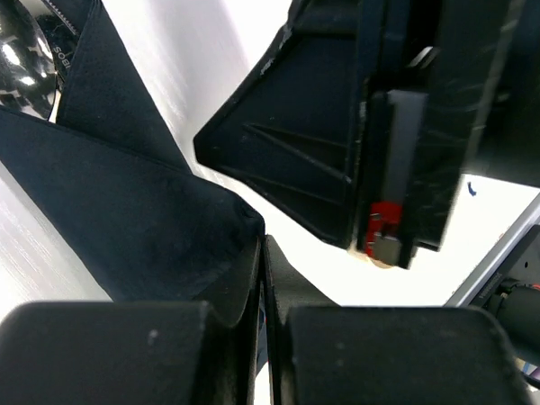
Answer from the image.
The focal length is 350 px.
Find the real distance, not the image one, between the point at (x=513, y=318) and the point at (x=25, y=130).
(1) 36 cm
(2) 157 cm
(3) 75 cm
(1)

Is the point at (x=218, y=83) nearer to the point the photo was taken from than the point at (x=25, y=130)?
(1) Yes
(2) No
(2)

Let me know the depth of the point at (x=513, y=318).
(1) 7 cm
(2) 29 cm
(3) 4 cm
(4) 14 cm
(2)

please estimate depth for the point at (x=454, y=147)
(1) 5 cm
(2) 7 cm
(2)

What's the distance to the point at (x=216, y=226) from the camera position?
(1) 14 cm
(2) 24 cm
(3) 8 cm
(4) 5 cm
(1)

